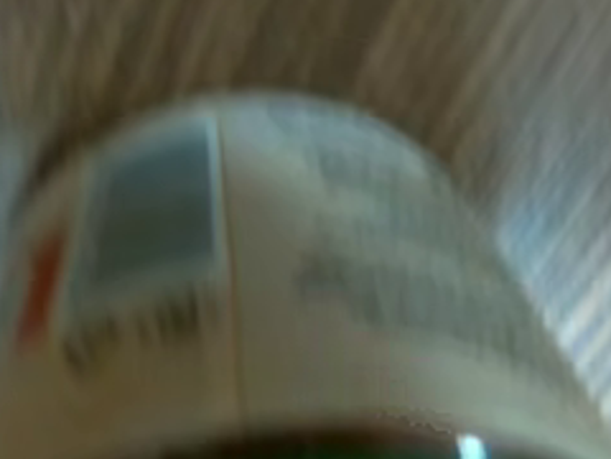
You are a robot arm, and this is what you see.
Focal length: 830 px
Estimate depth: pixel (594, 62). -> 10.7 centimeters
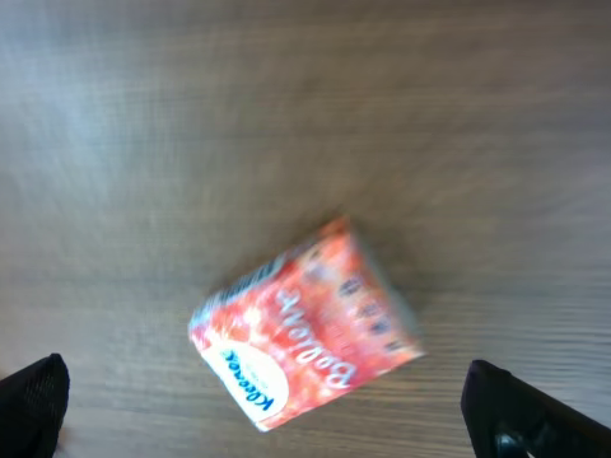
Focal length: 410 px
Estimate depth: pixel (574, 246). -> 16.3 centimeters
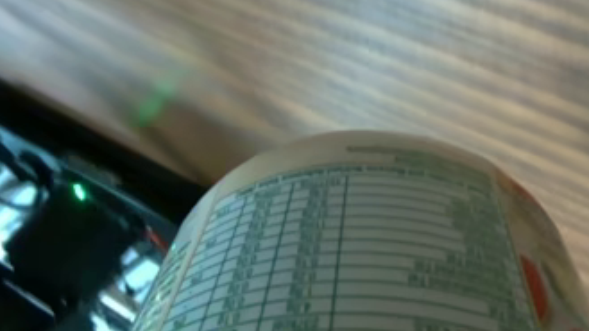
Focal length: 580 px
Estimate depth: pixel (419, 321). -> 6.0 centimeters
